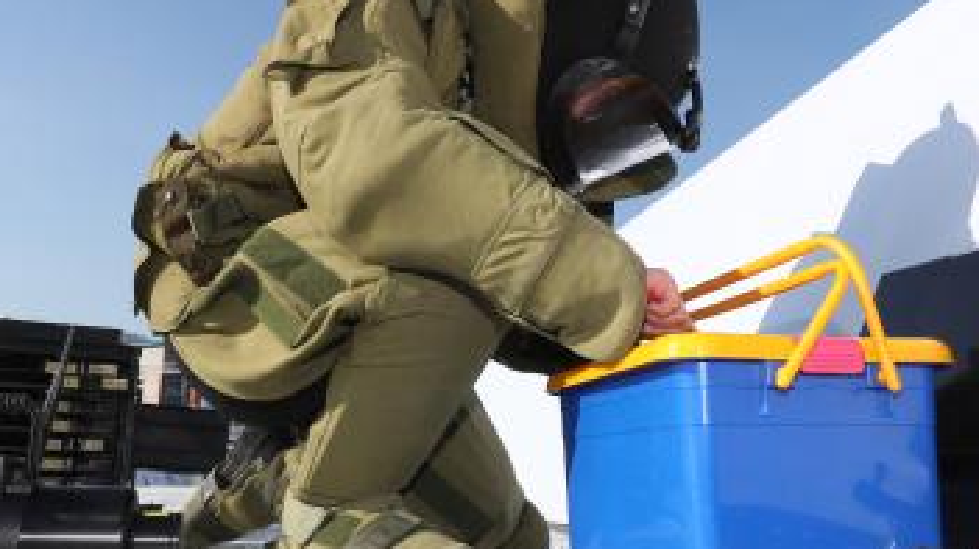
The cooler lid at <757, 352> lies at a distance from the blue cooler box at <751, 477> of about 0.1 m.
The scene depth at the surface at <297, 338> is 1.4 m.
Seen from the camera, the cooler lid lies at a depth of 1.1 m.
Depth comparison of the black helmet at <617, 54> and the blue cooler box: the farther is the black helmet.
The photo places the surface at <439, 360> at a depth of 1.4 m.
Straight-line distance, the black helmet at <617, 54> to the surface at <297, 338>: 0.6 m.
